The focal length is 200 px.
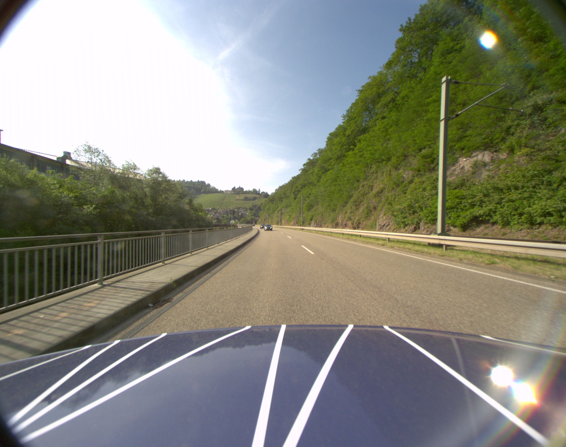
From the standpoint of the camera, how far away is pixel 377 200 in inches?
1166

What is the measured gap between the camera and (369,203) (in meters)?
31.2

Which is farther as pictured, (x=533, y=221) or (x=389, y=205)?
(x=389, y=205)

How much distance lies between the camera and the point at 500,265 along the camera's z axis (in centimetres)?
578

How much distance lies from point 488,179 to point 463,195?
2020mm

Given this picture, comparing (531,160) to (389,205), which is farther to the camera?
(389,205)

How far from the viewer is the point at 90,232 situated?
23.1m

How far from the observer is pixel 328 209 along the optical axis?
48.3 metres

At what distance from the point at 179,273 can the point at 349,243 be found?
12797mm

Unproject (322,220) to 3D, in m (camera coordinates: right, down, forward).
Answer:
(9.97, -1.37, 51.67)

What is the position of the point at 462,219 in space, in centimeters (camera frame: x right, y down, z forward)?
(1335, -48, 1485)

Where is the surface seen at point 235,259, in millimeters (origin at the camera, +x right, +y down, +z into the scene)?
(-2382, 1670, 9749)

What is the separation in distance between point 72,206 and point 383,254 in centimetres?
3471

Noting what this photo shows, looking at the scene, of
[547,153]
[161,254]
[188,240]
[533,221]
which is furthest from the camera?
[547,153]

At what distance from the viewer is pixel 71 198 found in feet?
78.2

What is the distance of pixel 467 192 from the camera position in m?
16.2

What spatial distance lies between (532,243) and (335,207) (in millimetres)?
34934

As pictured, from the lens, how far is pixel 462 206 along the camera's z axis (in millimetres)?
15024

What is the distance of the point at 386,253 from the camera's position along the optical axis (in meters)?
10.2

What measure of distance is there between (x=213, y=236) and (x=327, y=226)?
121 feet

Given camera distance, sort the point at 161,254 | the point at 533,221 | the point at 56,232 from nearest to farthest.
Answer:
1. the point at 161,254
2. the point at 533,221
3. the point at 56,232

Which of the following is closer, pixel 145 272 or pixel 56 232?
pixel 145 272

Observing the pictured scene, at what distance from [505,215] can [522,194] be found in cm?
140
